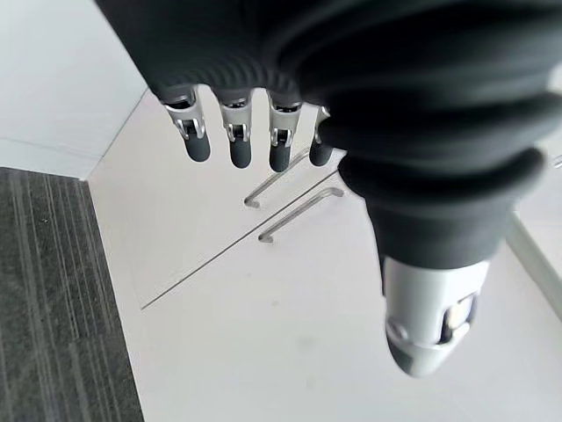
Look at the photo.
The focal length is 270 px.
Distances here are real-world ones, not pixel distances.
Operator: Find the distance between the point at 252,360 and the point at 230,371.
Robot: 2.1 inches.
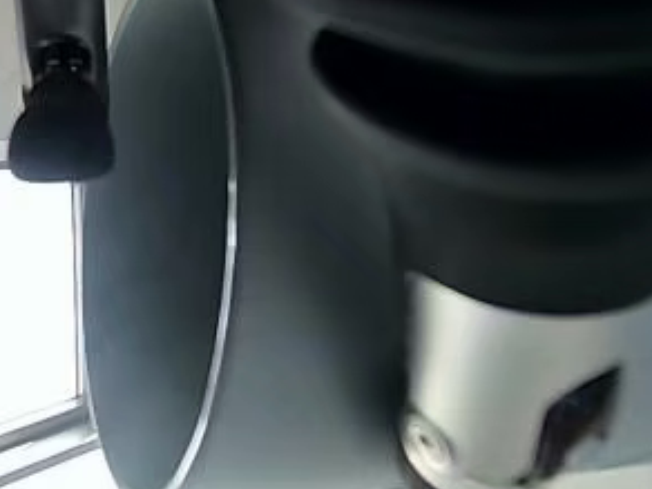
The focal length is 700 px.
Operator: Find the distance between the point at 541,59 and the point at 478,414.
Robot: 2.3 inches.
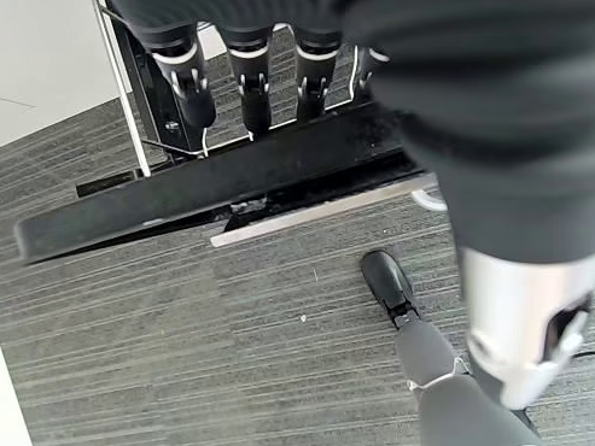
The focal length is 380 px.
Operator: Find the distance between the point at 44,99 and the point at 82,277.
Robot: 15.8 inches.
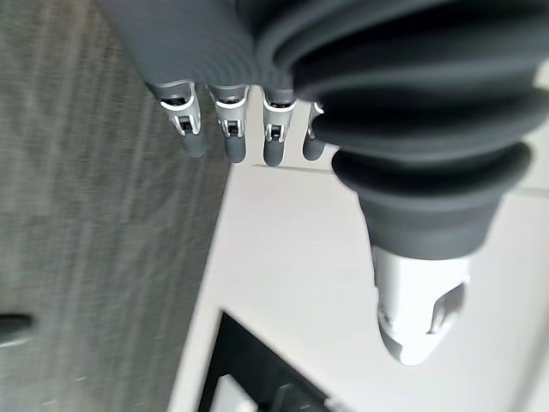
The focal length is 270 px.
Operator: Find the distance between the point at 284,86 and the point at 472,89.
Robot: 2.0 inches.
